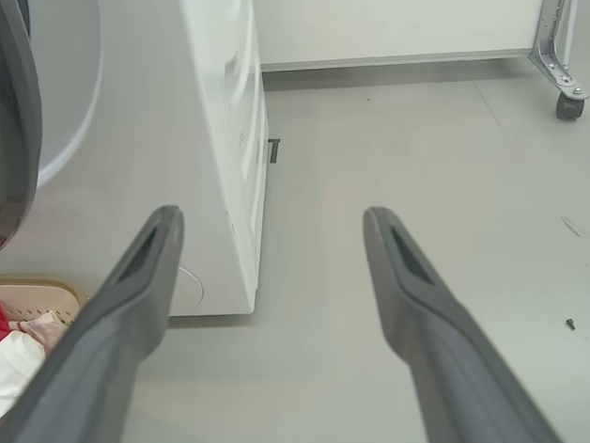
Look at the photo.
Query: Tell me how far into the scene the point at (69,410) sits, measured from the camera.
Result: Somewhere near 2.5 inches.
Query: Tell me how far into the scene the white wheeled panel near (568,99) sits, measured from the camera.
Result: Somewhere near 36.0 inches.
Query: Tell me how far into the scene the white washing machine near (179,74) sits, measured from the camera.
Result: Somewhere near 14.6 inches.
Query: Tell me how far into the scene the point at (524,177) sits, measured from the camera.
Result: Somewhere near 32.9 inches.
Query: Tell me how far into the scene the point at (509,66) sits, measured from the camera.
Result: Somewhere near 45.2 inches.
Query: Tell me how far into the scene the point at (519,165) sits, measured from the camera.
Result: Somewhere near 33.9 inches.
